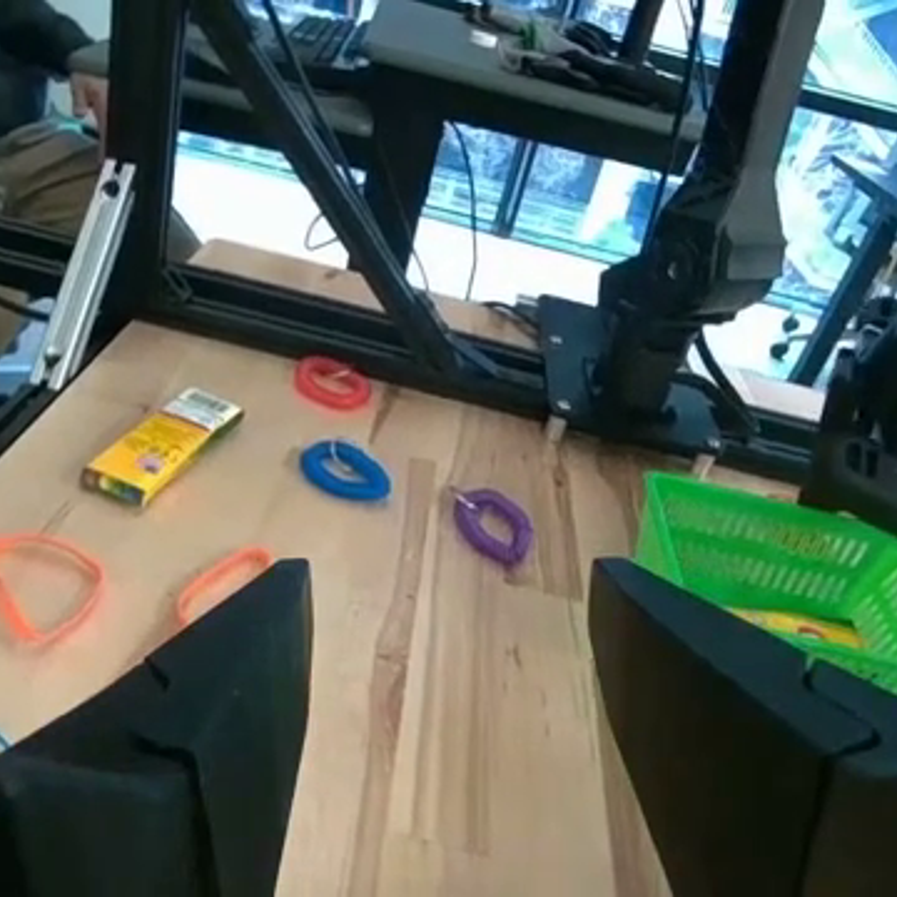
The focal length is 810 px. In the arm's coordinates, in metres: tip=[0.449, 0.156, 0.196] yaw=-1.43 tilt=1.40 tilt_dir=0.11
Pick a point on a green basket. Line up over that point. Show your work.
Green basket: pixel (758, 551)
Going straight down, the gripper lands: below the image
Gap right in the image ≈ 0.229 m
Gap up in the image ≈ 0.273 m
Image right, in the arm's axes = (cos(yaw), sin(yaw)) = (cos(-1.43), sin(-1.43)) = (0.140, -0.990)
Image up, in the arm's axes = (-sin(yaw), cos(yaw)) = (0.990, 0.140)
Move = gap right × image right + gap up × image up = 0.229 × (0.140, -0.990) + 0.273 × (0.990, 0.140) = (0.302, -0.188) m
Goal = tip + move = (0.449, 0.156) + (0.302, -0.188) = (0.751, -0.032) m
Length of the move = √(0.302² + (-0.188)²) = 0.356 m
Already lined up (within 0.02 m)? 0.356 ≥ 0.02, so no
